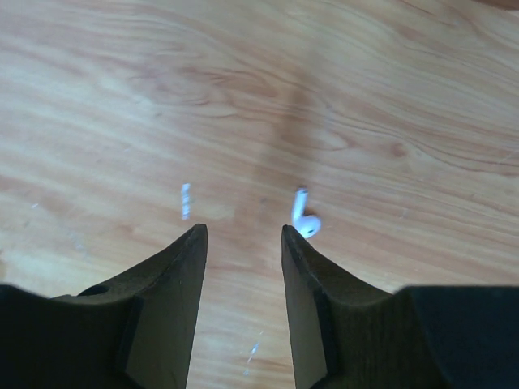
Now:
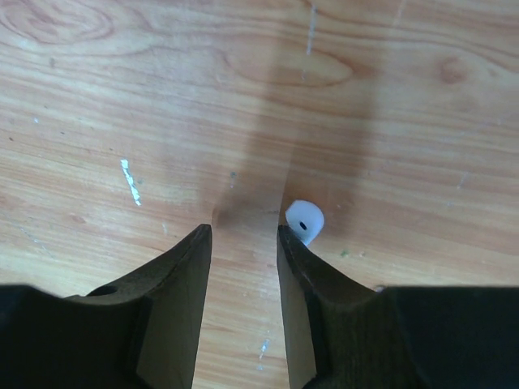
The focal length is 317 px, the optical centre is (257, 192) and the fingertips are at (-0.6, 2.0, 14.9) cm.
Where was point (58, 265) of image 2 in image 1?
[89, 270]
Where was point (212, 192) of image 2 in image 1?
[246, 212]
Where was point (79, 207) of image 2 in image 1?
[132, 218]
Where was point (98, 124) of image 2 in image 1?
[175, 157]
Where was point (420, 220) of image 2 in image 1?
[379, 238]
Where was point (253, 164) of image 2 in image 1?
[279, 194]
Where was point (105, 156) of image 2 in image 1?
[171, 180]
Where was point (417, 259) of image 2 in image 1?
[375, 267]
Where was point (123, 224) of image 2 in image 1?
[166, 234]
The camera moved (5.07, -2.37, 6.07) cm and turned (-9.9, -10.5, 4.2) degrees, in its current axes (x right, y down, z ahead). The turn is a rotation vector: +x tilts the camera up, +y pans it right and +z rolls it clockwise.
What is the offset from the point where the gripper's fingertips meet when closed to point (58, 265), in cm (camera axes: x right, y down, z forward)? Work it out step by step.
In image 1: (89, 270)
Lens distortion: small
Without the rotation = (89, 270) rotated by (9.9, 10.5, -4.2) degrees = (165, 219)
Parallax in x = 165 − 58 = 107 px
Pixels from centre = 165 − 257 = -92 px
Depth = (focal length × move right − pixels from centre × move ahead) / parallax = (317 × 5.07 − (-92) × 6.07) / 107 = (1607.19 − (-558.44)) / 107 = 2165.63 / 107 = 20.2 cm
Right of the camera ≈ -12.8 cm
Down from the camera ≈ 4.7 cm
From the fingertips = (right, down, depth) − fingertips = (-12.8, 4.7, 20.2) − (-0.6, 2.0, 14.9) = (-12.2, 2.7, 5.3) cm
Between the fingers? no
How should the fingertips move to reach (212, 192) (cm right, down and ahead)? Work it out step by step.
In image 1: (246, 212)
Lens distortion: small
Without the rotation = (246, 212) rotated by (9.9, 10.5, -4.2) degrees = (304, 155)
Parallax in x = 304 − 212 = 92 px
Pixels from centre = 304 − 257 = 47 px
Depth = (focal length × move right − pixels from centre × move ahead) / parallax = (317 × 5.07 − 47 × 6.07) / 92 = (1607.19 − 285.29) / 92 = 1321.9 / 92 = 14.4 cm
Right of the camera = (x − centre x) × depth / focal length = (212 − 257) × 14.4 / 317 = -2.0 cm
Down from the camera = (y − centre y) × depth / focal length = (192 − 192) × 14.4 / 317 = 0.0 cm
From the fingertips = (right, down, depth) − fingertips = (-2.0, 0.0, 14.4) − (-0.6, 2.0, 14.9) = (-1.4, -2.0, -0.5) cm
Between the fingers? maybe
